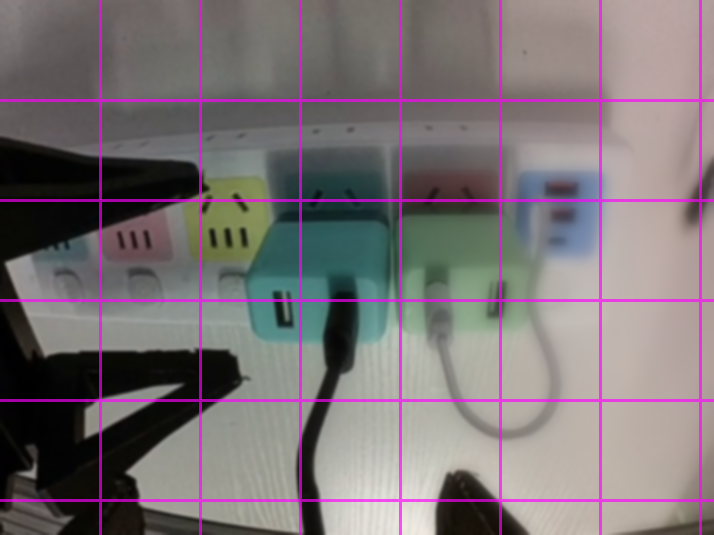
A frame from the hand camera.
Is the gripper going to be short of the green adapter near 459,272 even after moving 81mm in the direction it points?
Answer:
No.
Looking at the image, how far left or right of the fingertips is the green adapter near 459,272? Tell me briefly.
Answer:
My estimate is 48mm to the right.
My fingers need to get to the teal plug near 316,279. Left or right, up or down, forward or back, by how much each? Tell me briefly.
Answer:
9mm to the right, 19mm up and 62mm forward from the fingertips.
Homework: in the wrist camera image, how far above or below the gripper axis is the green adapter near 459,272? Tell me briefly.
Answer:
You need 23mm up.
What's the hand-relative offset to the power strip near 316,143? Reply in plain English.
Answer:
11mm to the right, 44mm up and 112mm forward to reach the power strip near 316,143.
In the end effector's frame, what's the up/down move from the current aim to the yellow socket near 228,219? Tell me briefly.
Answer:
Moving 14mm up aligns it.
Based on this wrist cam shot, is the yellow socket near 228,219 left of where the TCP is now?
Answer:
Yes.
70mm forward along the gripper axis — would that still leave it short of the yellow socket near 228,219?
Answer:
Yes.
